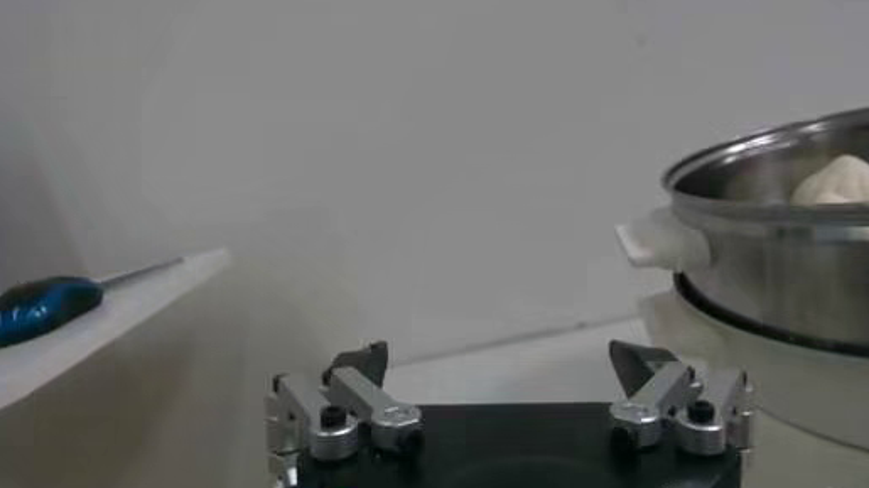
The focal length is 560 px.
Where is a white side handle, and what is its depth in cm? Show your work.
Position in the image: (662, 242)
Edges: (629, 260), (696, 231)
Size in the image = sqrt((696 - 629)**2 + (260 - 231)**2) = 73 px
Real size ~ 4.2 cm
Distance from the camera = focal length * real size / size in the image = 560 * 4.2 / 73 = 32.2 cm
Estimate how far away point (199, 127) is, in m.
0.699
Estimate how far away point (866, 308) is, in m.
0.253
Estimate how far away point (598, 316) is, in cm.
70.9
